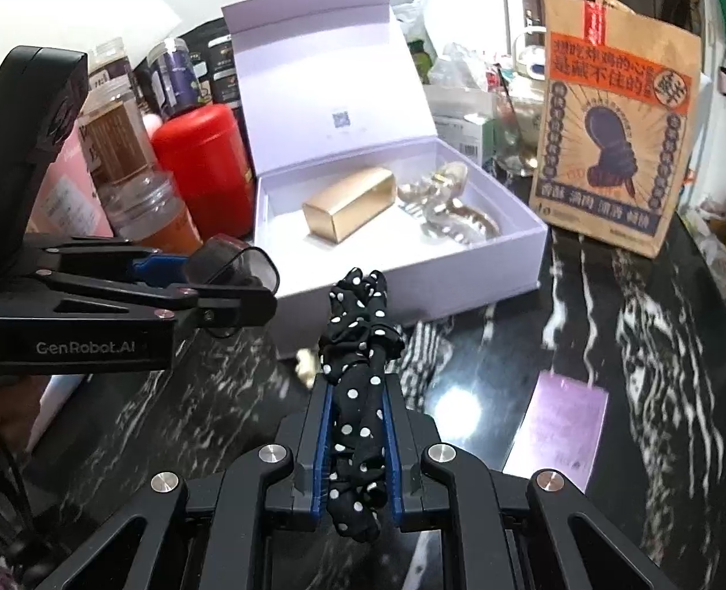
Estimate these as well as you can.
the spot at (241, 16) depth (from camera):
33.3 centimetres
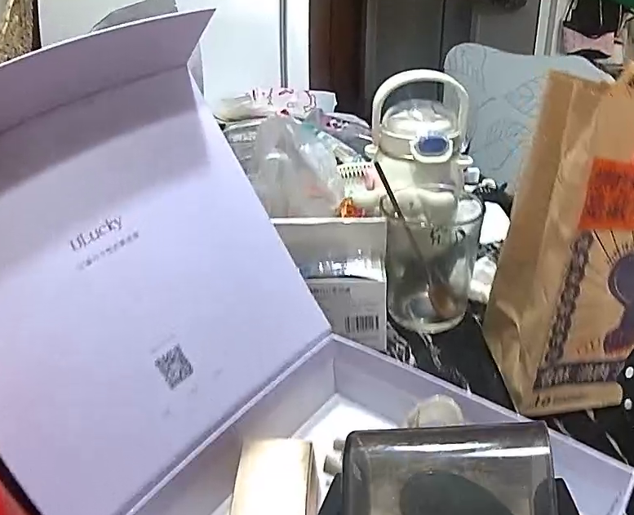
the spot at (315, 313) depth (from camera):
34.3 centimetres
